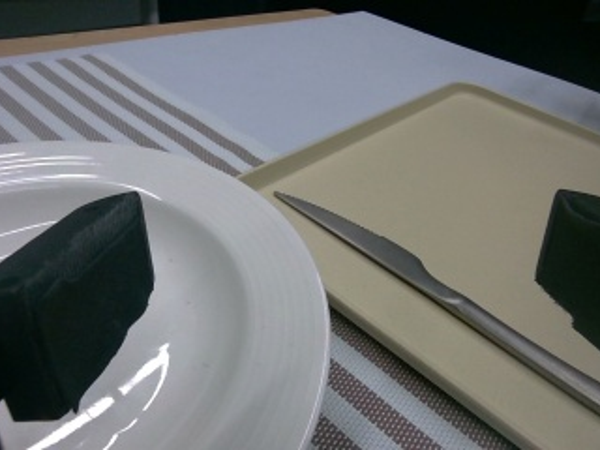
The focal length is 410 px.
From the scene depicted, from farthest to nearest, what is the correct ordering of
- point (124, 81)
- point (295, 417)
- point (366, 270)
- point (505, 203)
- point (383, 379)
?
point (124, 81) > point (505, 203) > point (366, 270) > point (383, 379) > point (295, 417)

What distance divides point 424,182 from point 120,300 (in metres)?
0.265

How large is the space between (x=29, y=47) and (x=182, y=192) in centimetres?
30.8

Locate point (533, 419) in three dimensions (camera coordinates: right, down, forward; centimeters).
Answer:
(9.9, 8.2, 16.7)

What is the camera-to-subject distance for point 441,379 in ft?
0.547

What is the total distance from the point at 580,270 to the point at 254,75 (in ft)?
1.291

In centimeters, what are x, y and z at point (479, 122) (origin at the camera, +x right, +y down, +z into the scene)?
(18.7, -10.6, 41.6)

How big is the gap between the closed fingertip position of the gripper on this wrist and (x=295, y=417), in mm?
67

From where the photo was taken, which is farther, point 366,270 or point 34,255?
point 366,270

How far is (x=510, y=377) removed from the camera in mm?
181

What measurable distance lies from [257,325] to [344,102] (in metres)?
0.303

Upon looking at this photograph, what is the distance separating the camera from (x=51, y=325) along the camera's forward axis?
0.058 meters

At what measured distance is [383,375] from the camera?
0.574 feet

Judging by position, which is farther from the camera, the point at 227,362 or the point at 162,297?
the point at 162,297

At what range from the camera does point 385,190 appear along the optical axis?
0.942 ft

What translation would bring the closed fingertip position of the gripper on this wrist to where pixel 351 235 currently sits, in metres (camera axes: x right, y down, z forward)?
(0.022, 0.011, 0.133)

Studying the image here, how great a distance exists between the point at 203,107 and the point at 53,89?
11.7 cm

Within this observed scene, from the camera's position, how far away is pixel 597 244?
0.070 metres

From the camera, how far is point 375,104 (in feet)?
1.362

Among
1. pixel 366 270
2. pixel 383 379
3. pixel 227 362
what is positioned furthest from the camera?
pixel 366 270

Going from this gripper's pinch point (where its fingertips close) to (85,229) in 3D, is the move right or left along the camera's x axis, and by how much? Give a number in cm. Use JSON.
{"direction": "left", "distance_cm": 4.5}

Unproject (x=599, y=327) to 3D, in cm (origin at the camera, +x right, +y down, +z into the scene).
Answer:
(5.3, 1.8, 7.0)

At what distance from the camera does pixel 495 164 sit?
0.347 meters

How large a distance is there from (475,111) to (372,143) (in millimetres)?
175

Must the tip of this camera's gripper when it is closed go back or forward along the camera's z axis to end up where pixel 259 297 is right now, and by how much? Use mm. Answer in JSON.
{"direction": "forward", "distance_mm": 56}

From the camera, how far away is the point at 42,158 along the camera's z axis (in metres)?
0.209

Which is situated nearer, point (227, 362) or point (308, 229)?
point (227, 362)
